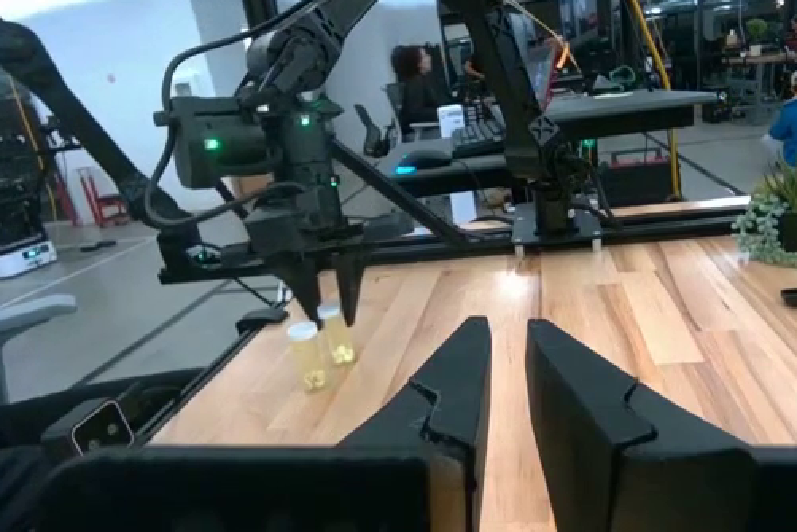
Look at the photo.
From the camera's view, if the gripper moved a little rightward, would the space between it and the small medicine bottle at x=334, y=327 get smaller or larger?
Larger
Is the statement 'the small medicine bottle at x=334, y=327 is to the right of the gripper, as the camera sees it' false or true?
False
